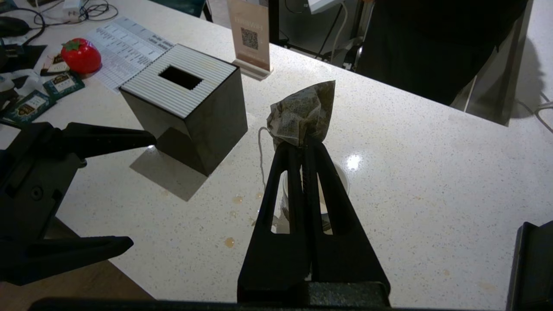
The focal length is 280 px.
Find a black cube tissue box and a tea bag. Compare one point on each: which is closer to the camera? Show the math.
Black cube tissue box: at (183, 95), depth ≈ 40.0 cm
Tea bag: at (298, 118), depth ≈ 14.1 cm
Comparison: 14.1 < 40.0
Answer: tea bag
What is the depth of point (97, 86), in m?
0.649
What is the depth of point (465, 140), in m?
0.524
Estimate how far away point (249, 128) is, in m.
0.560
